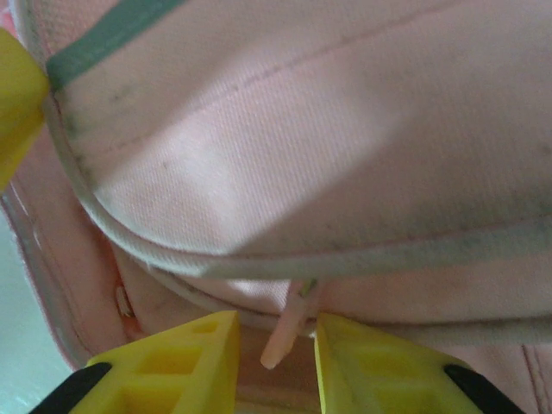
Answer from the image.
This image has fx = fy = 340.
Q: To bring the bag located at (x=250, y=147) to the grey-green strip located at (x=64, y=65), should the robot move it toward the left or the right side of the image?
A: left
Q: Considering only the vertical axis of the image, is the bag located at (x=250, y=147) down or up from the grey-green strip located at (x=64, y=65)?
A: down
